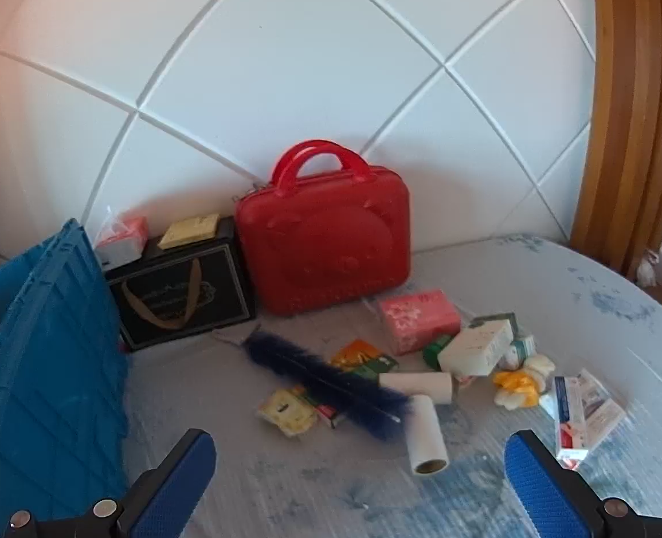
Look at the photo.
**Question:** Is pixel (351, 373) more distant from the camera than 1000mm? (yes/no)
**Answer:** no

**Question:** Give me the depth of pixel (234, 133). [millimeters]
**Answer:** 617mm

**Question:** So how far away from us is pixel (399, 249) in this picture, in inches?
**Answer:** 25.0in

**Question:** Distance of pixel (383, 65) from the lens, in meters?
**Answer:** 0.612m

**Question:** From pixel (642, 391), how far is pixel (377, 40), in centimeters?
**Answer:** 80.2cm

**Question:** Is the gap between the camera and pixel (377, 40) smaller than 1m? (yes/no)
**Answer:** yes

